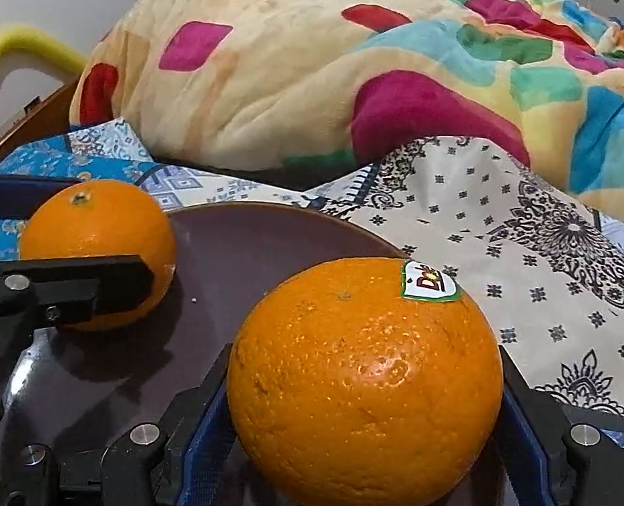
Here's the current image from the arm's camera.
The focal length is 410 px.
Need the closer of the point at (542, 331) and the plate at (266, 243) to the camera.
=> The point at (542, 331) is closest.
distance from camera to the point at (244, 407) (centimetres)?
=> The camera is 8.3cm from the point at (244, 407).
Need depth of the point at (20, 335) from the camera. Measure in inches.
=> 3.2in from the camera.
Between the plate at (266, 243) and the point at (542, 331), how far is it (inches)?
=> They're about 4.7in apart.
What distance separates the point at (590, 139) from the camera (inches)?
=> Around 12.3in.
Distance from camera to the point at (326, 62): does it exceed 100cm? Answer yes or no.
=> no
